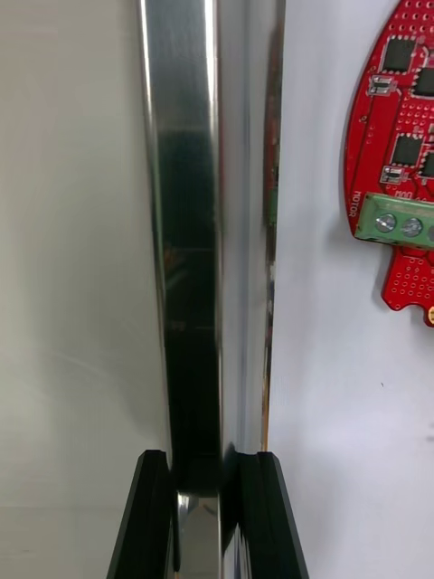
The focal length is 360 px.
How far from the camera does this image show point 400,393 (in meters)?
0.256
